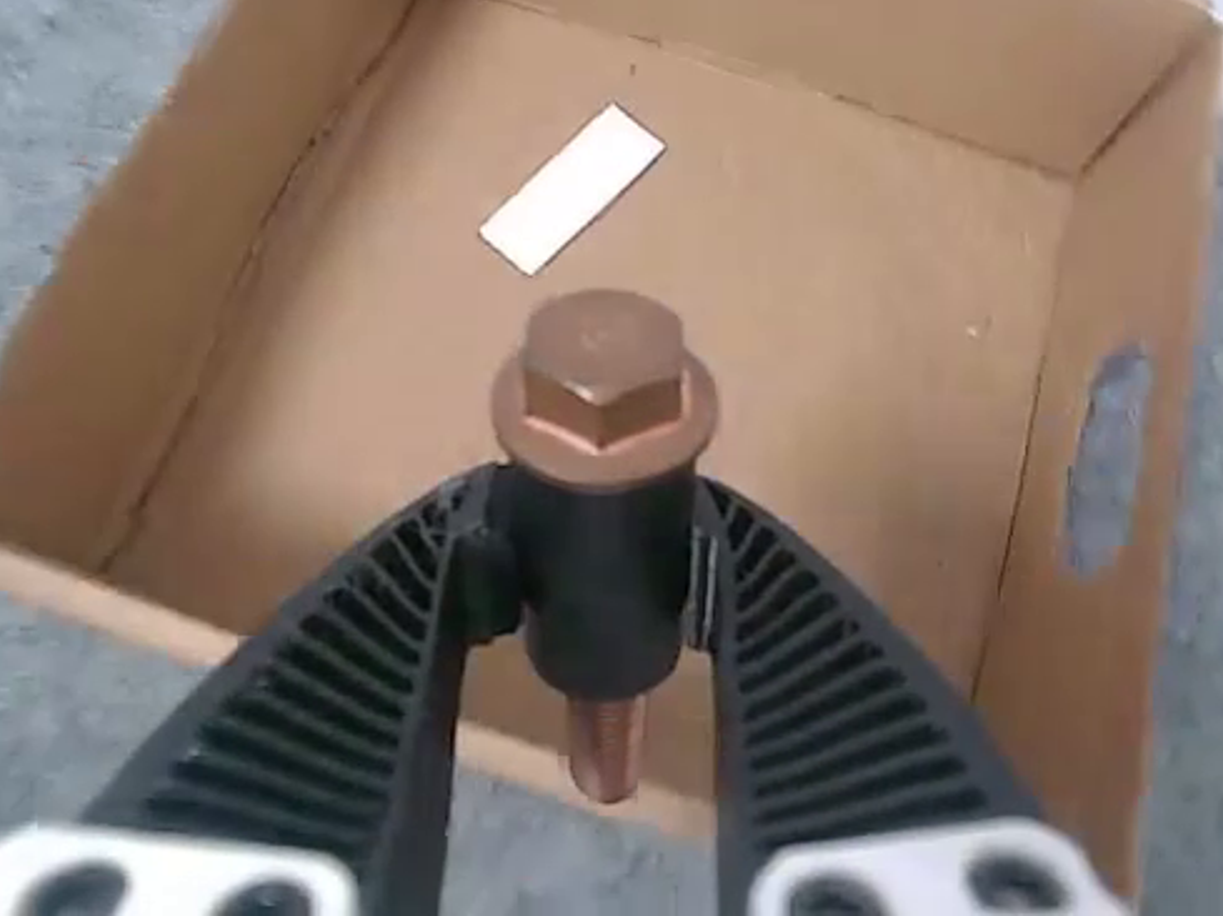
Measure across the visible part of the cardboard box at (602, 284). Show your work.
Physical span ≈ 19.8 cm
Edge pixels: (118, 168), (1178, 423)
Span in the image = √((1178 - 118)² + (423 - 168)²) = 1090 px
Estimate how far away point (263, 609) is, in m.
0.233
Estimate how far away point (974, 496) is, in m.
0.260
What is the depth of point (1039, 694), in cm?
21.5
